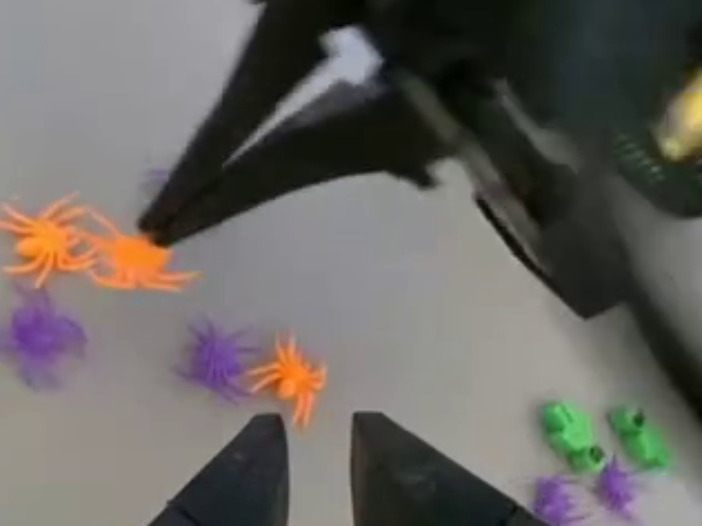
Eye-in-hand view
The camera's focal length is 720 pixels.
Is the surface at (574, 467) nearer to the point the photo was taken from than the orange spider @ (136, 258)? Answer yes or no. No.
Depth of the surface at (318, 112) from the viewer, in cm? 18.9 cm.
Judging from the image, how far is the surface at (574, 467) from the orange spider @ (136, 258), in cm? 21.3 cm.
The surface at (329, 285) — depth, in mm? 293 mm.
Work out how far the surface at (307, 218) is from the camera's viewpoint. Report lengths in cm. 30.0 cm.
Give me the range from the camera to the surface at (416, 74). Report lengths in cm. 17.9 cm.
